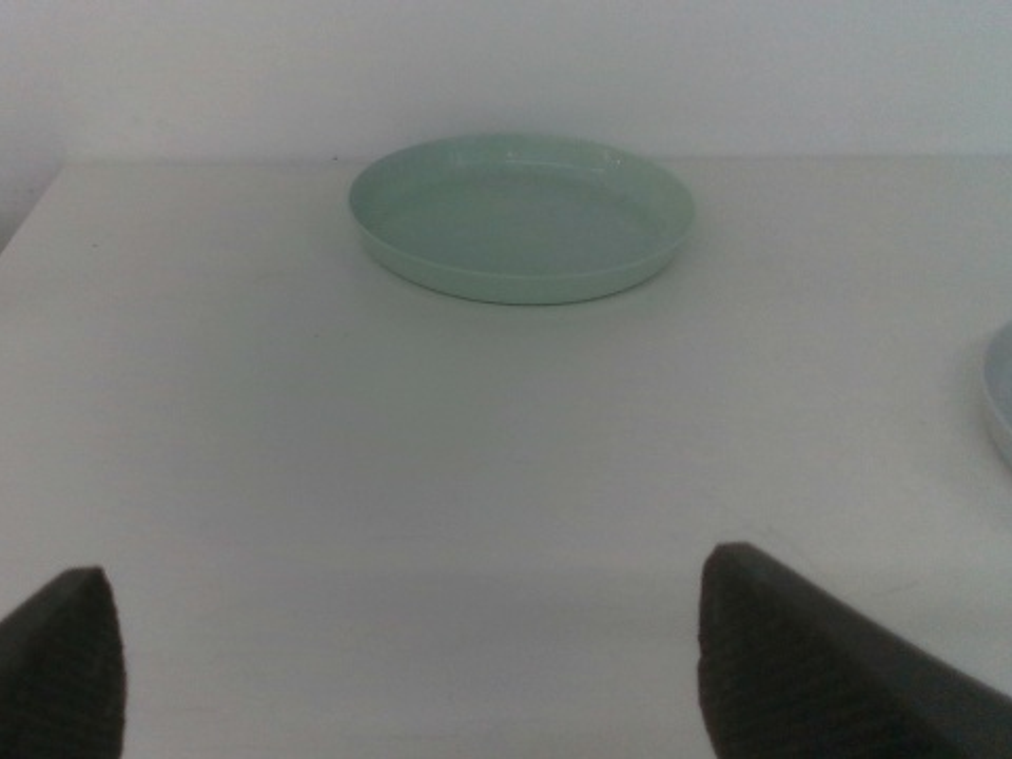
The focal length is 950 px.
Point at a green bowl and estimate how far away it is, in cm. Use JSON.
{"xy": [507, 218], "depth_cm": 54.7}
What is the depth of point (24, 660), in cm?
9.1
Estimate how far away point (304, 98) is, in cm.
60.2
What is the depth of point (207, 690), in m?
0.28
